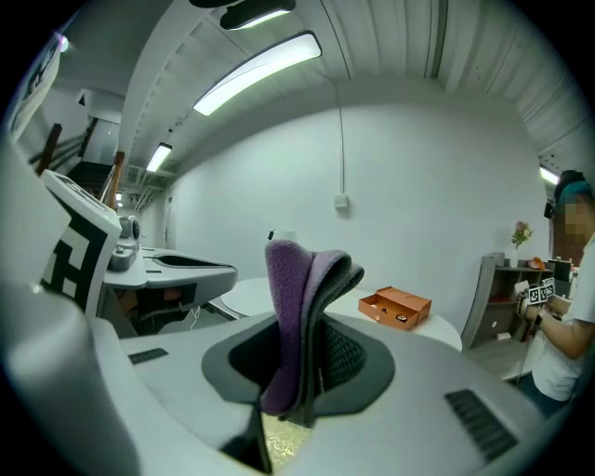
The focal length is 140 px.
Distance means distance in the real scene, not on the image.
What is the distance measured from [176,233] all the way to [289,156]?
2.77 meters

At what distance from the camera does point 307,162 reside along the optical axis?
1.03m

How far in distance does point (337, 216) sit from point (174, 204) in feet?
11.17

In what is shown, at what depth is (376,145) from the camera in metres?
0.80

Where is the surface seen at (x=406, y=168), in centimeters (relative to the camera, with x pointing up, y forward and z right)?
(47.5, 72.2, 70.3)

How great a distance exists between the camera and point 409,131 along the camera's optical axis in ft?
2.23

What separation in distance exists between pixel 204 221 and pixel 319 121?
6.034 ft

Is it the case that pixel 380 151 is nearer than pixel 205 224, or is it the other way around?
pixel 380 151

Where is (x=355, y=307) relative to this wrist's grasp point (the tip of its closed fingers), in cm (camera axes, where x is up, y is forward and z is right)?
(-28.4, 54.2, 29.6)

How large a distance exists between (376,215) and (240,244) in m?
1.24

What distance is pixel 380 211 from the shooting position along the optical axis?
32.10 inches

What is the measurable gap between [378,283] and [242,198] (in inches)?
56.22

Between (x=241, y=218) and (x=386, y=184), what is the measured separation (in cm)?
130.3

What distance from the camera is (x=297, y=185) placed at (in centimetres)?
107.9

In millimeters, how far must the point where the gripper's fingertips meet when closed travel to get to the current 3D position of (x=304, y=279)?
32

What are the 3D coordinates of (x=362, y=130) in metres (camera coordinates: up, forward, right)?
(0.828, 0.833, 0.471)

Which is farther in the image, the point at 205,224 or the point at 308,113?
the point at 205,224

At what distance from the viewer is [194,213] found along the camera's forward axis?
1.88m

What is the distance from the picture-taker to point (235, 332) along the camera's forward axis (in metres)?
0.06

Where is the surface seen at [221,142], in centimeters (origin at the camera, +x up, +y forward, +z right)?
(139.9, 159.5, -109.4)

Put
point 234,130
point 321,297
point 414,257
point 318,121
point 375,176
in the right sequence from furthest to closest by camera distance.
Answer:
1. point 234,130
2. point 318,121
3. point 375,176
4. point 414,257
5. point 321,297

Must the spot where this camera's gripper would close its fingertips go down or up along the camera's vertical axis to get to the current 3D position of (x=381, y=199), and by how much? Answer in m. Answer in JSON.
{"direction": "up", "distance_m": 0.325}

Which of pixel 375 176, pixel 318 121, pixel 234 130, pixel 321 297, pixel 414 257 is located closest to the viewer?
pixel 321 297

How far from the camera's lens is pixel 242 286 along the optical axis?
2.831 ft

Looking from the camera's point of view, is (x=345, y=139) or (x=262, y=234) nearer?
(x=345, y=139)

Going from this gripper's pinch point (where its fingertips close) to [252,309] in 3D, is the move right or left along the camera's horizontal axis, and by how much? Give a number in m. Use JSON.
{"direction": "left", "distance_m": 0.211}

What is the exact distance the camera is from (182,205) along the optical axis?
214.6cm
